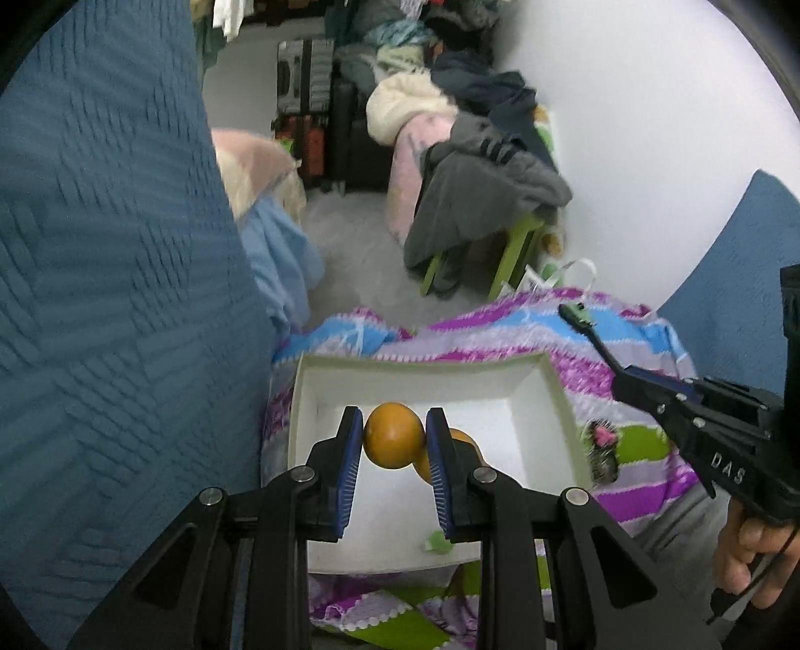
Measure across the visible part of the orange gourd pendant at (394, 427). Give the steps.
Real size ≈ 2.7 cm
Opposite edges: (394, 402), (394, 469)
Size in the image = 469 − 402 = 67 px
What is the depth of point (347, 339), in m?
0.351
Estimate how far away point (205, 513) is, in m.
0.056
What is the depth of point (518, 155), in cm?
64.7
